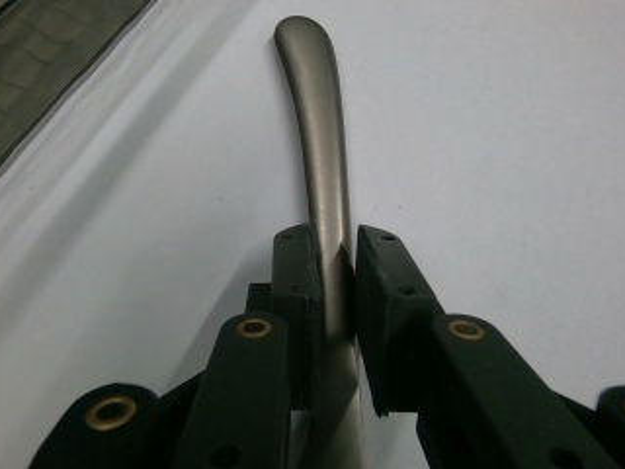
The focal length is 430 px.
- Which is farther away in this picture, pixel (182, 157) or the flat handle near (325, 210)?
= pixel (182, 157)
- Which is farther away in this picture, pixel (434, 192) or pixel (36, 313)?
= pixel (434, 192)
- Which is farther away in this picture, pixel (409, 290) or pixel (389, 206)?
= pixel (389, 206)
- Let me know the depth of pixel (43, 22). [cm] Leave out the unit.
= 11.1
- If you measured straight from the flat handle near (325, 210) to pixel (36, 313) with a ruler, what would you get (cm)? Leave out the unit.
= 7.9
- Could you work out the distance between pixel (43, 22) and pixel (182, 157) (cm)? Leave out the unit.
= 5.0
